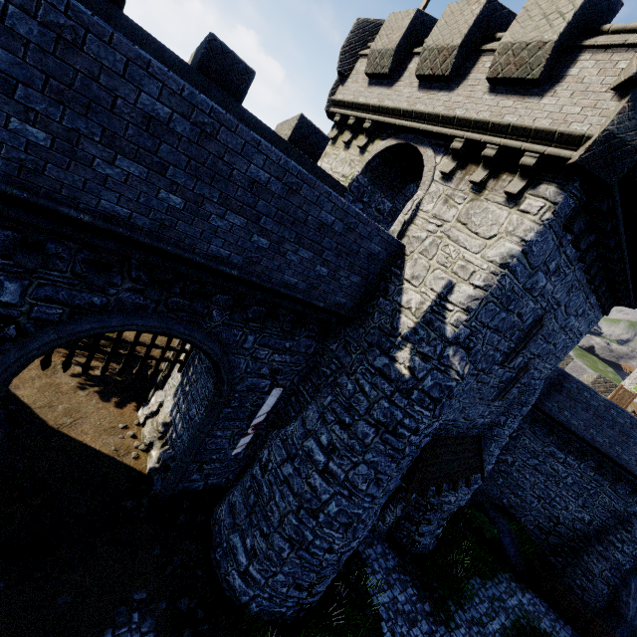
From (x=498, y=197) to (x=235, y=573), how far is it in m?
12.5

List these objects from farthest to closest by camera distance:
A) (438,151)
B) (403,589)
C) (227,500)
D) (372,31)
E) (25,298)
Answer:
(403,589), (372,31), (227,500), (438,151), (25,298)

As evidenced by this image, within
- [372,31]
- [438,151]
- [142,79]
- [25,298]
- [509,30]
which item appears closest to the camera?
[142,79]

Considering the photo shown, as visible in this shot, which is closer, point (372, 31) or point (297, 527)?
point (297, 527)

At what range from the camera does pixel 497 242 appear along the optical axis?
7.35 meters

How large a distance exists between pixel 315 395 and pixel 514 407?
30.2ft

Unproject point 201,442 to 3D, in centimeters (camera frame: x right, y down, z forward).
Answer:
(-363, 385, 990)

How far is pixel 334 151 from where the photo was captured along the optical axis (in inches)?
496

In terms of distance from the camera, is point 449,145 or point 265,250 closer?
point 265,250

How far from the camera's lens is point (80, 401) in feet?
40.7

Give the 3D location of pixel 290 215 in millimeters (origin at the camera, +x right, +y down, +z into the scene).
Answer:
(-608, -2208, 6828)

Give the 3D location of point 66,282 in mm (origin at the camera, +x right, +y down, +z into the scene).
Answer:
(-4679, -674, 5906)

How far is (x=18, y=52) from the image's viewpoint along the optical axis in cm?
388

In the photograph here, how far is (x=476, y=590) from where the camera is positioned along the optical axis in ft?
49.1

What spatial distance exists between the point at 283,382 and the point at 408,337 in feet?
14.8

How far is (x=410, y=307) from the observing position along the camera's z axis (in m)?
8.58

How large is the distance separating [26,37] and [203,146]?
2255 mm

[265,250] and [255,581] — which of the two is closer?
[265,250]

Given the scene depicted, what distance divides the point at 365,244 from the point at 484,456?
37.8ft

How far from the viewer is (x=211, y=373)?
33.6 ft

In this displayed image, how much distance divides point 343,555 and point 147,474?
728 centimetres

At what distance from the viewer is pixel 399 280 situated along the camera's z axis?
9.02m

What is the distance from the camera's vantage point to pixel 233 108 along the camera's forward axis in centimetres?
836
